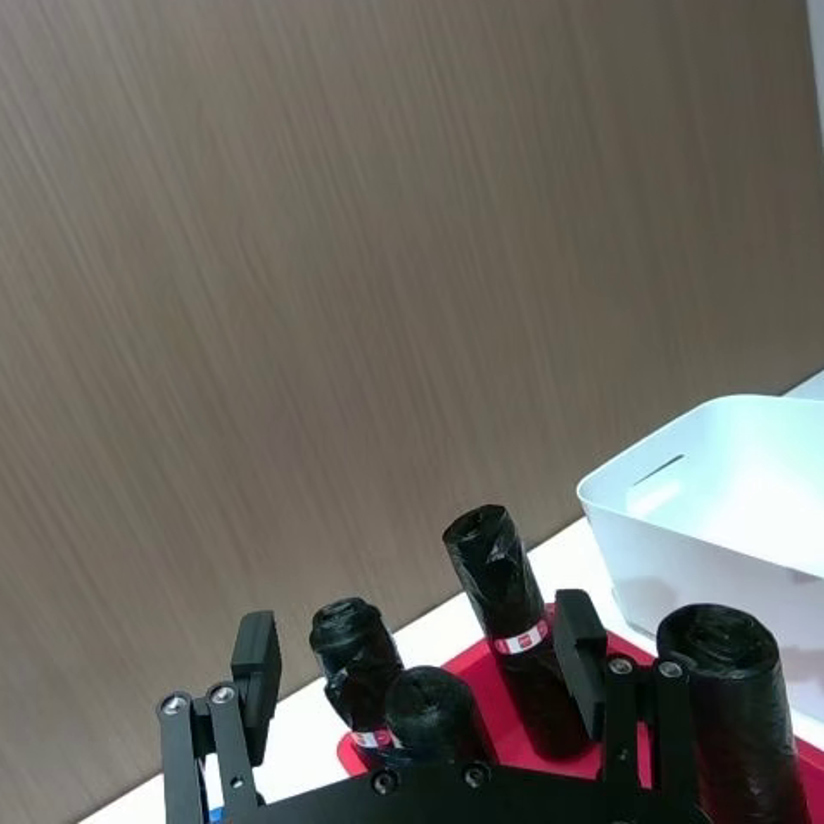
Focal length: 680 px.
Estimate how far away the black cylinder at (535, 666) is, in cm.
40.7
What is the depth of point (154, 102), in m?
0.47
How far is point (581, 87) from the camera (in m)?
0.61
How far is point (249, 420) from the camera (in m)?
0.53
